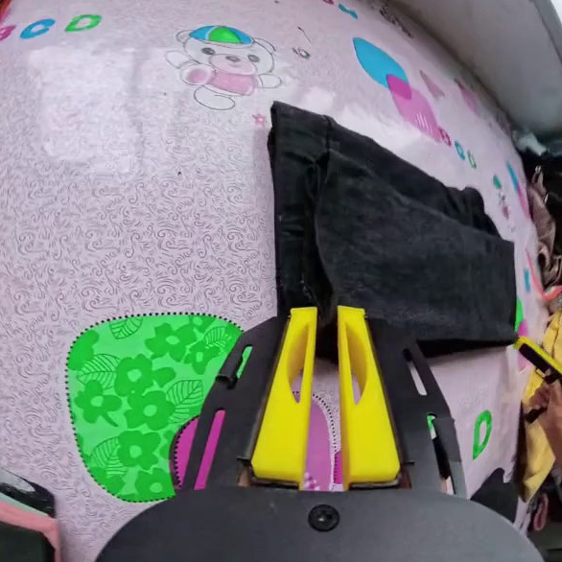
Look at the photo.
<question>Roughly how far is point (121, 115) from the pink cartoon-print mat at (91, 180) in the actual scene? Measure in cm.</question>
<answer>6.9 centimetres</answer>
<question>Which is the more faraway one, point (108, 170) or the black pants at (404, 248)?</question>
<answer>the black pants at (404, 248)</answer>
